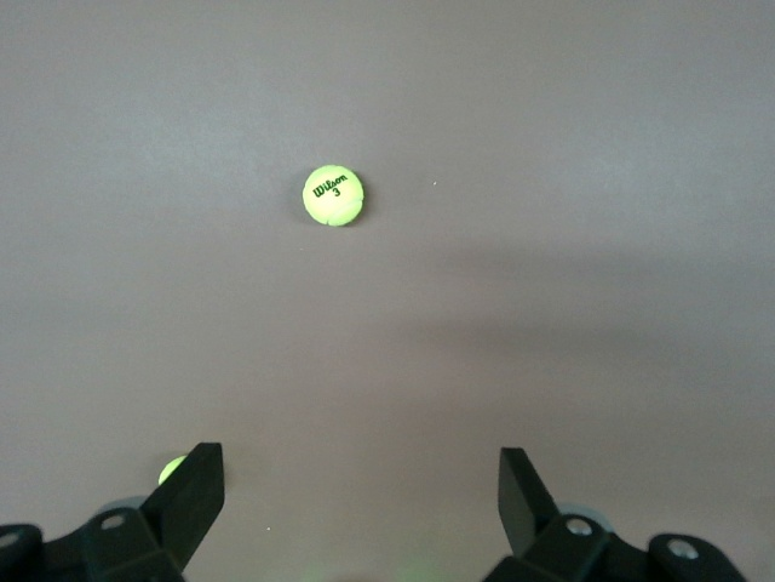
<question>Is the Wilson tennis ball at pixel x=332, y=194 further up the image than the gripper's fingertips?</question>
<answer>Yes.</answer>
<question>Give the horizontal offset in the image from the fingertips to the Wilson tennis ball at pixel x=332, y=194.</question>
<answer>Maybe 5 cm left.</answer>
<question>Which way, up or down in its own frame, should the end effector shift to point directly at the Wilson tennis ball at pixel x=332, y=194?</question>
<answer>The gripper should go up.</answer>
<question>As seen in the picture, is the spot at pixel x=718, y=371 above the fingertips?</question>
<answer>Yes.</answer>
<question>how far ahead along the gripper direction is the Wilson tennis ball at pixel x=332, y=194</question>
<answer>About 37 cm along the axis.</answer>
